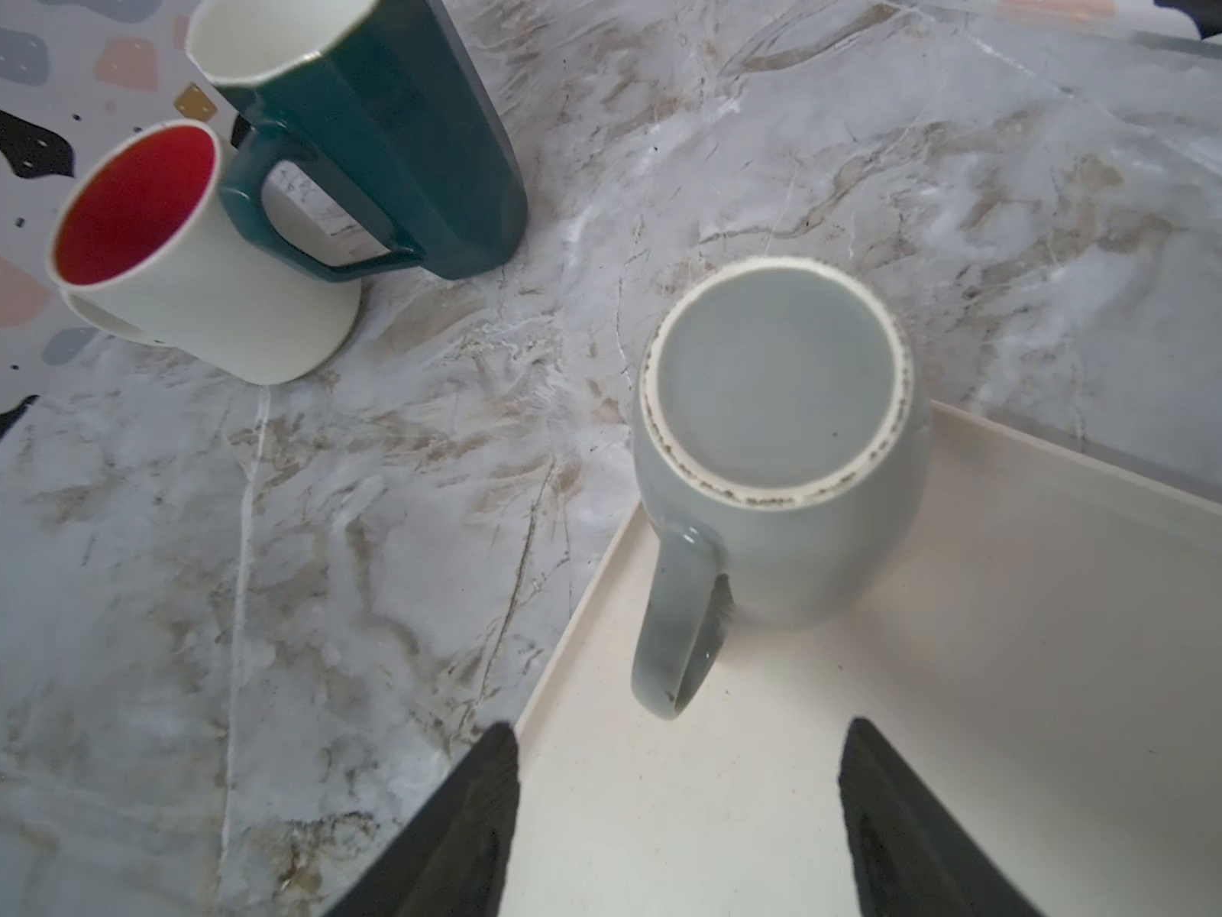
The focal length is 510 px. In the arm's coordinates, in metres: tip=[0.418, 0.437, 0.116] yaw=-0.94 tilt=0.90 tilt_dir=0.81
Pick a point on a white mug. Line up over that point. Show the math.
White mug: pixel (153, 265)
Spot straight below the gripper: (738, 726)
Error right in the image ≈ -0.207 m
Error up in the image ≈ 0.145 m
Image right, in the arm's axes = (cos(yaw), sin(yaw)) = (cos(-0.94), sin(-0.94)) = (0.590, -0.808)
Image up, in the arm's axes = (-sin(yaw), cos(yaw)) = (0.808, 0.590)
Move = error right · image right + error up · image up = -0.207 · (0.590, -0.808) + 0.145 · (0.808, 0.590) = (-0.005, 0.253) m
New position = tip + move = (0.418, 0.437) + (-0.005, 0.253) = (0.413, 0.690) m
Distance to move = √((-0.005)² + 0.253²) = 0.253 m
Lined up before the move (within 0.02 m)? 0.253 ≥ 0.02, so no
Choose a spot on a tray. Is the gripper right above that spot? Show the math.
Tray: pixel (1142, 676)
Spot straight below the gripper: (738, 726)
Error right in the image ≈ 0.123 m
Error up in the image ≈ 0.016 m
Image right, in the arm's axes = (cos(yaw), sin(yaw)) = (cos(-0.94), sin(-0.94)) = (0.590, -0.808)
Image up, in the arm's axes = (-sin(yaw), cos(yaw)) = (0.808, 0.590)
Move = error right · image right + error up · image up = 0.123 · (0.590, -0.808) + 0.016 · (0.808, 0.590) = (0.085, -0.090) m
New position = tip + move = (0.418, 0.437) + (0.085, -0.090) = (0.503, 0.347) m
Distance to move = √(0.085² + (-0.090)²) = 0.124 m
Lined up (within 0.02 m)? 0.124 ≥ 0.02, so no
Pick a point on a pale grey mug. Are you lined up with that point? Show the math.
Pale grey mug: pixel (780, 425)
Spot straight below the gripper: (738, 726)
Error right in the image ≈ 0.021 m
Error up in the image ≈ 0.053 m
Image right, in the arm's axes = (cos(yaw), sin(yaw)) = (cos(-0.94), sin(-0.94)) = (0.590, -0.808)
Image up, in the arm's axes = (-sin(yaw), cos(yaw)) = (0.808, 0.590)
Move = error right · image right + error up · image up = 0.021 · (0.590, -0.808) + 0.053 · (0.808, 0.590) = (0.055, 0.014) m
New position = tip + move = (0.418, 0.437) + (0.055, 0.014) = (0.473, 0.451) m
Distance to move = √(0.055² + 0.014²) = 0.057 m
Lined up (within 0.02 m)? 0.057 ≥ 0.02, so no
